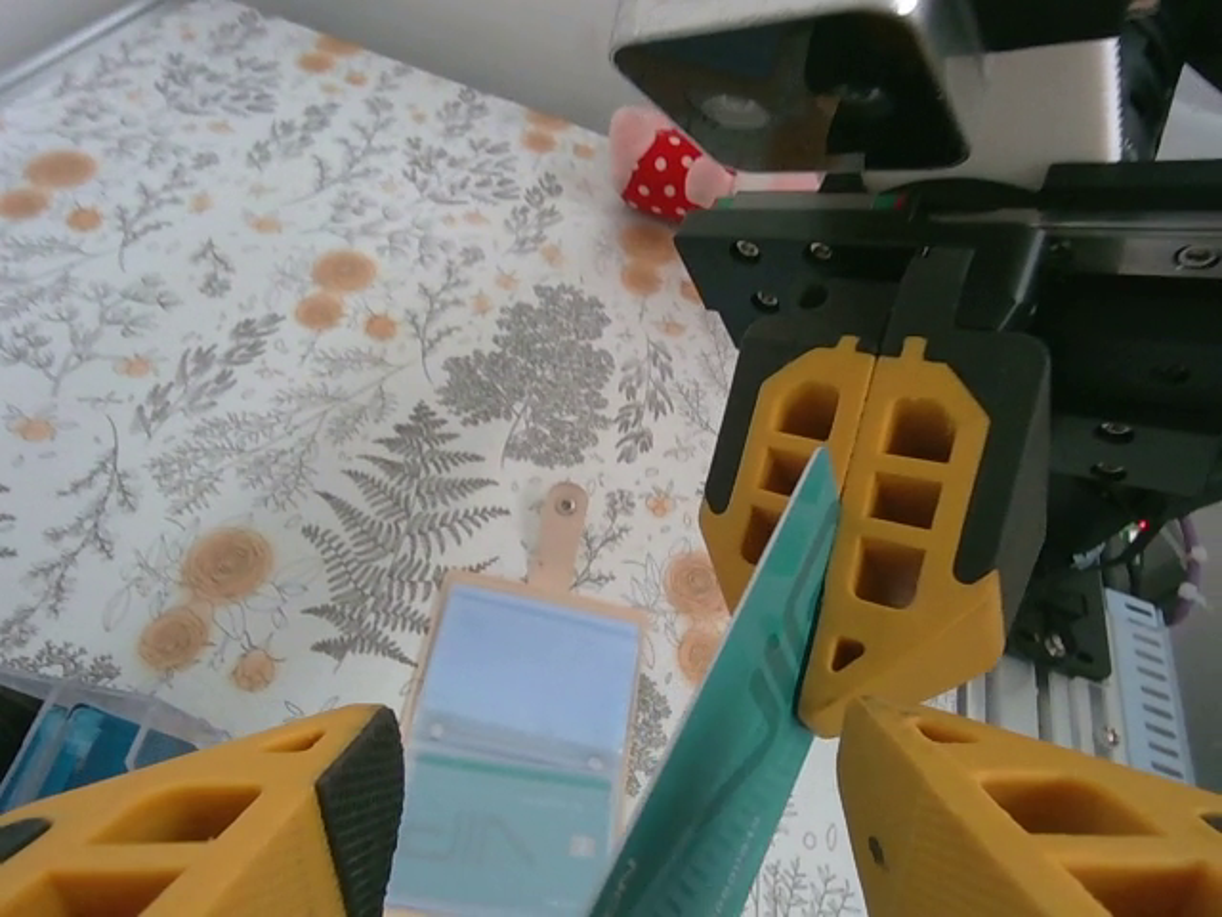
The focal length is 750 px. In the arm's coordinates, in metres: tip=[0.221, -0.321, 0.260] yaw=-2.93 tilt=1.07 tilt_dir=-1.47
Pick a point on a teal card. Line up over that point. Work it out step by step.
Teal card: pixel (734, 746)
Where the gripper would land: (499, 913)
Gap right in the picture ≈ 0.020 m
Gap up in the picture ≈ 0.003 m
Picture right, in the arm's axes = (cos(yaw), sin(yaw)) = (cos(-2.93), sin(-2.93)) = (-0.978, -0.210)
Picture up, in the arm's axes = (-sin(yaw), cos(yaw)) = (0.210, -0.978)
Move = gap right * picture right + gap up * picture up = 0.020 * (-0.978, -0.210) + 0.003 * (0.210, -0.978) = (-0.019, -0.007) m
Target = tip + move = (0.221, -0.321) + (-0.019, -0.007) = (0.202, -0.328) m
Distance to move = sqrt((-0.019)^2 + (-0.007)^2) = 0.02025 m
Lined up to begin with (within 0.02 m)? 0.02025 >= 0.02, so no
